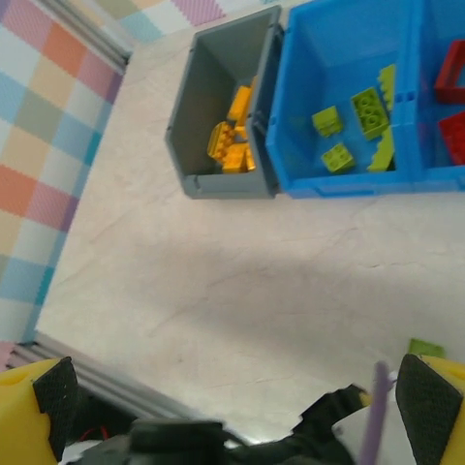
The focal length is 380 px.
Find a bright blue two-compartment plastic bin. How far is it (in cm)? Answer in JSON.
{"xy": [341, 41], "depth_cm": 52.0}
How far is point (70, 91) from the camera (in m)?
0.89
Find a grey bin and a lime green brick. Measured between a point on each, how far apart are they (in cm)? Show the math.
Grey bin: pixel (232, 52), depth: about 60.7 cm
Lime green brick: pixel (371, 113), depth: about 48.3 cm
Gap across the image: about 22.3 cm
Depth gap = 60.7 - 48.3 = 12.4 cm
Distance = sqrt(gap across the image^2 + depth gap^2) = sqrt(22.3^2 + 12.4^2) = 25.5 cm
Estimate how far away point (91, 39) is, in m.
0.90
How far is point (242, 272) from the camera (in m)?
0.55
